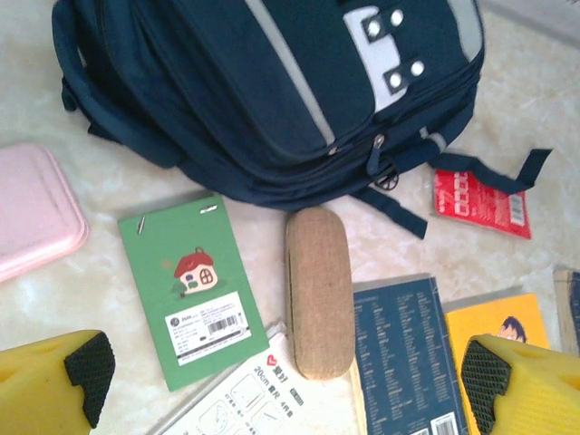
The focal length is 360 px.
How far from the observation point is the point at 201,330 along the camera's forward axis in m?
0.30

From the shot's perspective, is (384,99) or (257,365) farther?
(384,99)

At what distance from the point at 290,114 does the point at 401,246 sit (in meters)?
0.20

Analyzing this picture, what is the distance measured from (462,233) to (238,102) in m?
0.33

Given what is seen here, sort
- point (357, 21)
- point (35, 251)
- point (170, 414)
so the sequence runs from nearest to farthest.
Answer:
point (35, 251) < point (170, 414) < point (357, 21)

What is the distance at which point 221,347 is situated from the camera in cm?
30.3

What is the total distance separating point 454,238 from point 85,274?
1.333 ft

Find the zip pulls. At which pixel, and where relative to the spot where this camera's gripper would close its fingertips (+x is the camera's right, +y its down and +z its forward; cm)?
(376, 154), offset (9.7, -10.4, 28.4)

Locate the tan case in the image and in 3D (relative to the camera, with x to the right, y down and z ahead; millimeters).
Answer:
(317, 290), at (30, 63, 322)

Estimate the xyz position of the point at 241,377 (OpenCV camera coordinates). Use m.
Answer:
(-0.038, 0.140, 0.316)

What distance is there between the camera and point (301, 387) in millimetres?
332

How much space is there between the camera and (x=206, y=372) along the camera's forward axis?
29.5 cm

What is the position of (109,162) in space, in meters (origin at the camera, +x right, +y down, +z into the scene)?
(-0.156, -0.052, 0.316)

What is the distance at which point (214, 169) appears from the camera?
0.29 m

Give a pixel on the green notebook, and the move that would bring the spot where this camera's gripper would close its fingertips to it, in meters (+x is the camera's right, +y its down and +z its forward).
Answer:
[190, 290], offset (-0.080, 0.025, 0.209)

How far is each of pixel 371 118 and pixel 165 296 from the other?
0.861ft

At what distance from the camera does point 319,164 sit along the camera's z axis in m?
0.34

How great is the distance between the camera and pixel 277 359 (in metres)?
0.33

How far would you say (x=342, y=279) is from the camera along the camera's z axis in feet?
1.10

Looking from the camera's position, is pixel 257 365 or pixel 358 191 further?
pixel 358 191
